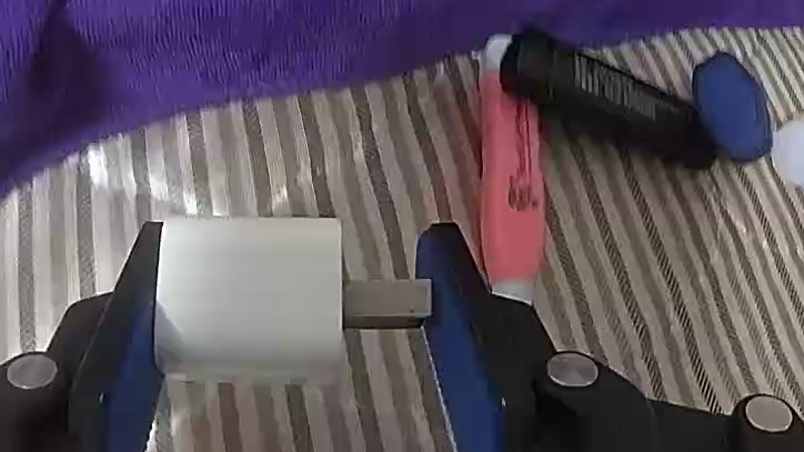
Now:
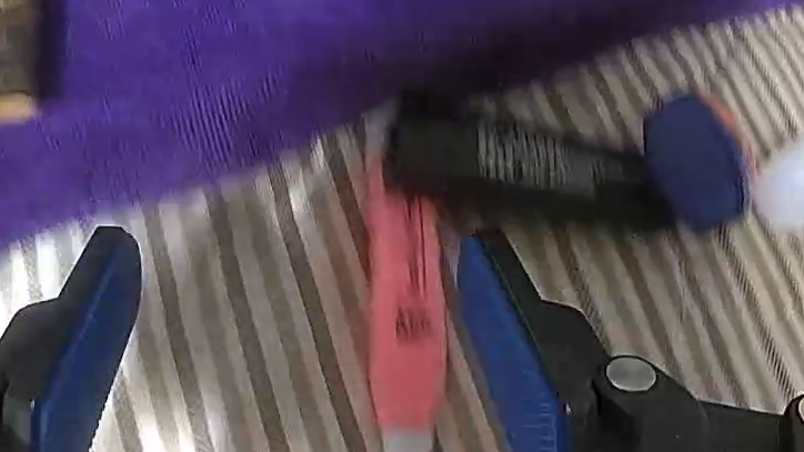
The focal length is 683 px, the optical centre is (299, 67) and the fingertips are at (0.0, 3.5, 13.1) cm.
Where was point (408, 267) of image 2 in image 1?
[517, 154]
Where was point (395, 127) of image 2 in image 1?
[512, 44]
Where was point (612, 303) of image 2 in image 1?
[663, 215]
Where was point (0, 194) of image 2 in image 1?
[178, 66]
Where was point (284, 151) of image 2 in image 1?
[415, 63]
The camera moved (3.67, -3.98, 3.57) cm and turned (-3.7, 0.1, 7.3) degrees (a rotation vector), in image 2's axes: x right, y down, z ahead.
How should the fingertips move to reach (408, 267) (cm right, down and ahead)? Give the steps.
In image 1: (517, 154)
Lens distortion: small
Corrected for the turn = (517, 154) rotated by (3.7, -0.1, -7.3) degrees = (521, 81)
Disparity in y = 81 - 267 = -186 px
Pixels from centre = 81 - 67 = 14 px
Depth = (focal length · move down - pixels from centre · move ahead) / disparity = (683 · (-3.98) - 14 · 3.57) / (-186) = (-2718.34 - 49.98) / (-186) = -2768.32 / (-186) = 14.9 cm
Right of the camera ≈ 2.5 cm
Down from the camera ≈ 4.6 cm
Offset = (right, down, depth) - fingertips = (2.5, 4.6, 14.9) - (0.0, 3.5, 13.1) = (2.5, 1.1, 1.8) cm
Would the fingertips close on that exact spot? maybe
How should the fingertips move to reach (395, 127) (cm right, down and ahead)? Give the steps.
In image 1: (512, 44)
Lens distortion: small
Corrected for the turn = (512, 44) rotated by (3.7, -0.1, -7.3) degrees = (504, -27)
Disparity in y = -27 - 127 = -154 px
Pixels from centre = -27 - 67 = -94 px
Depth = (focal length · move down - pixels from centre · move ahead) / disparity = (683 · (-3.98) - (-94) · 3.57) / (-154) = (-2718.34 - (-335.58)) / (-154) = -2382.76 / (-154) = 15.5 cm
Right of the camera = (x - centre x) · depth / focal length = (395 - 299) · 15.5 / 683 = 2.2 cm
Down from the camera = (y - centre y) · depth / focal length = (127 - 67) · 15.5 / 683 = 1.4 cm
Offset = (right, down, depth) - fingertips = (2.2, 1.4, 15.5) - (0.0, 3.5, 13.1) = (2.2, -2.1, 2.4) cm
Would the fingertips close on that exact spot? no
